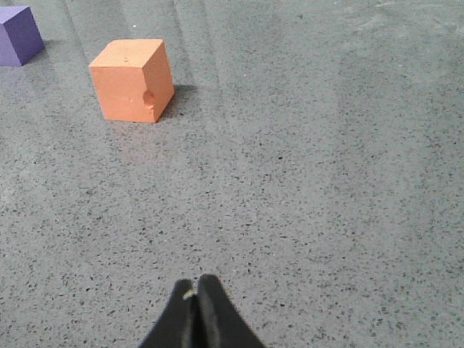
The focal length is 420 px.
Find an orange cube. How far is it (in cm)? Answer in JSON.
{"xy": [130, 72], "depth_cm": 39.1}
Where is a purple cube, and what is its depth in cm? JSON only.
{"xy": [5, 31], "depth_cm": 55.7}
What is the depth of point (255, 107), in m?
0.41
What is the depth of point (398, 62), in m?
0.42
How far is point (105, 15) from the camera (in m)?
0.69
